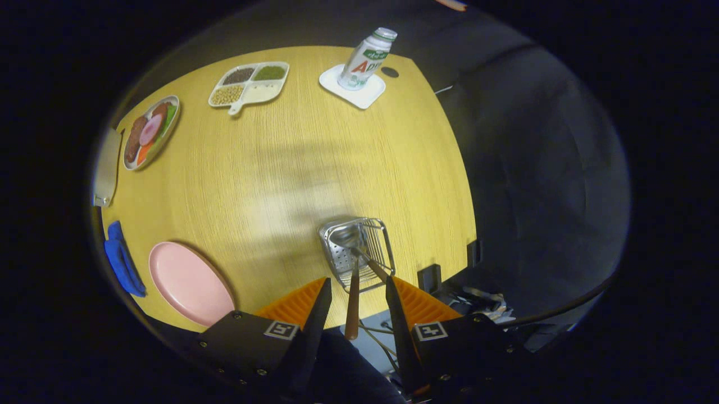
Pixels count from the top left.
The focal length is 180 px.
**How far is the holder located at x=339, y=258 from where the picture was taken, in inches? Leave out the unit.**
11

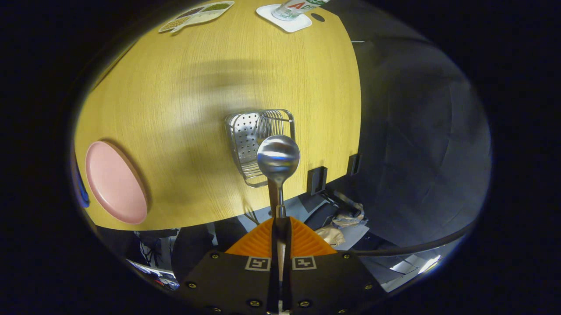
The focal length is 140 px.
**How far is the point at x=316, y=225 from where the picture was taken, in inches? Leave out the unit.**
38

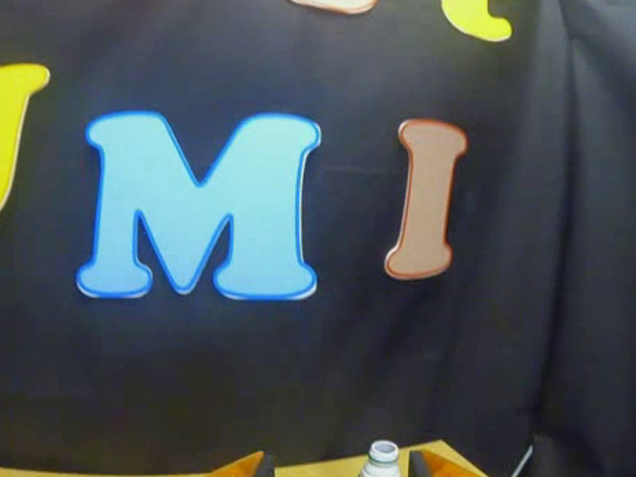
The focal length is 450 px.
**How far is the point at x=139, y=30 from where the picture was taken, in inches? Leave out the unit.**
23

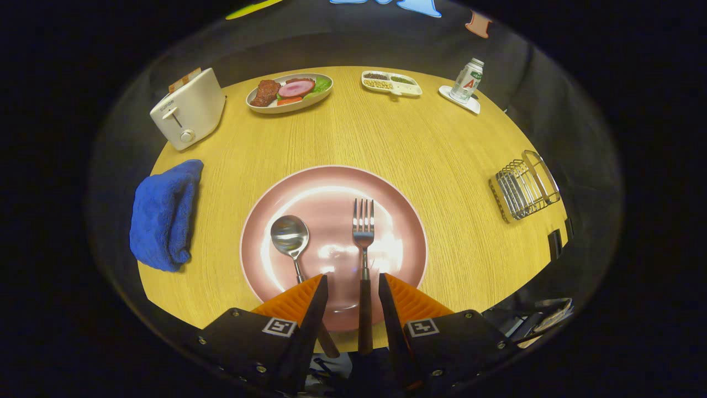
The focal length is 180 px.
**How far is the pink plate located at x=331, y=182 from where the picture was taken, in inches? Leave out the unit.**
9

